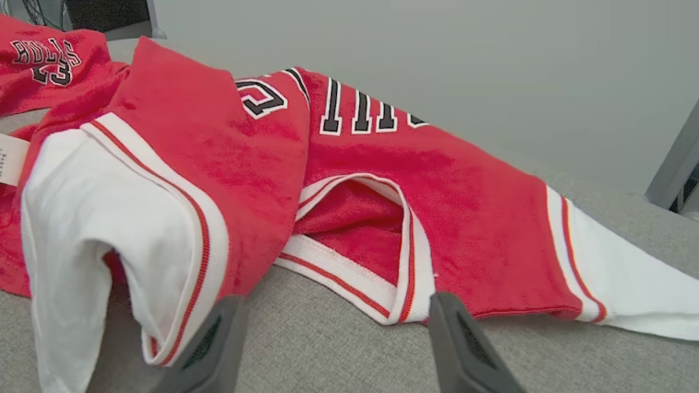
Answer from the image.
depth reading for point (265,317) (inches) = 8
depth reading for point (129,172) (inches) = 7
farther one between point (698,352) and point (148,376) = point (698,352)
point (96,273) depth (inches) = 6
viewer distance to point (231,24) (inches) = 35
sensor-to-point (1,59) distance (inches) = 14
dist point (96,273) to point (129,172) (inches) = 2
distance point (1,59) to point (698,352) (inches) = 20
